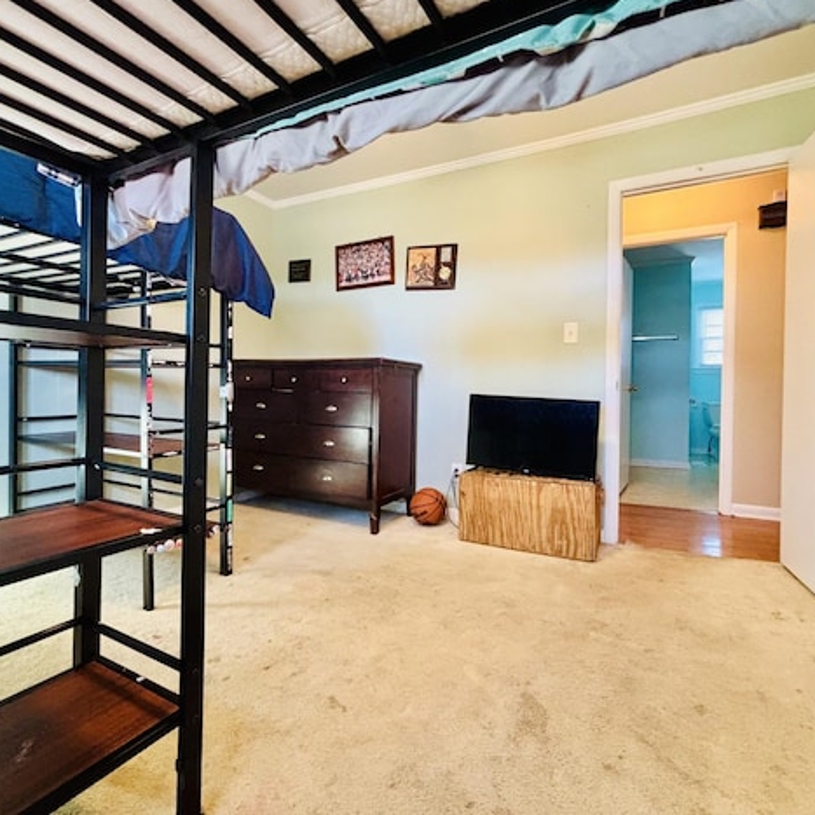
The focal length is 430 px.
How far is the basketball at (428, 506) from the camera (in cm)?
287.9
